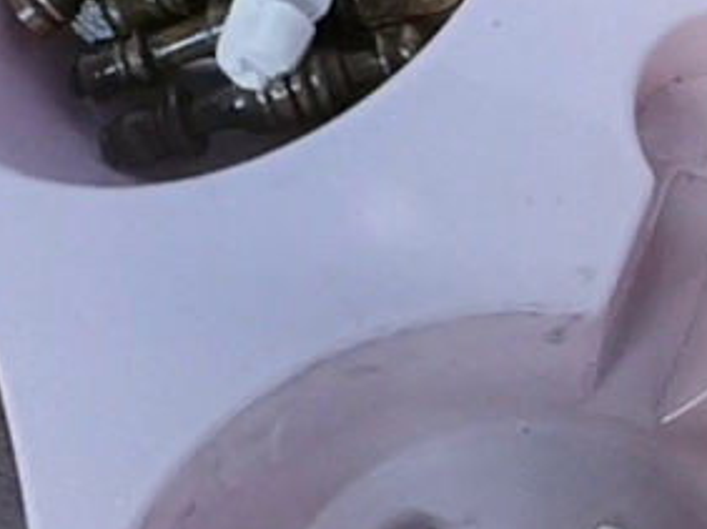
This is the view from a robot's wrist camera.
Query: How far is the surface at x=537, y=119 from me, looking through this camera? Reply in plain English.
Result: The picture puts the surface at x=537, y=119 at a depth of 0.113 metres.
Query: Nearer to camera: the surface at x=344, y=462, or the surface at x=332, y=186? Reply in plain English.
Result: Of the surface at x=344, y=462 and the surface at x=332, y=186, the one in front from the camera's view is the surface at x=332, y=186.
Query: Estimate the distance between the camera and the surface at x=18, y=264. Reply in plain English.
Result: The picture puts the surface at x=18, y=264 at a depth of 0.120 metres.
